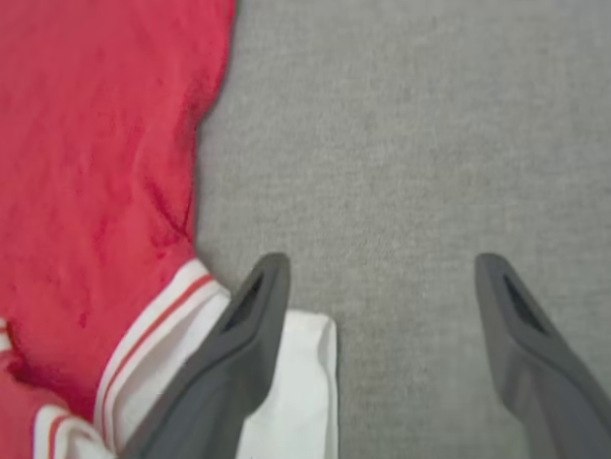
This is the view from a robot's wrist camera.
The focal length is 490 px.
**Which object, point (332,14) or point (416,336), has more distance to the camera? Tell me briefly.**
That's point (332,14).

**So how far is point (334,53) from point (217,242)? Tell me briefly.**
About 4.0 inches.

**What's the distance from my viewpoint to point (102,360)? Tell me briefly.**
7.4 inches or so.

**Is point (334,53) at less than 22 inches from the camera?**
yep

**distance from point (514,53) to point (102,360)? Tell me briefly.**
Around 8.1 inches.

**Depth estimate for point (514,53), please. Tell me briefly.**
Estimated at 7.8 inches.

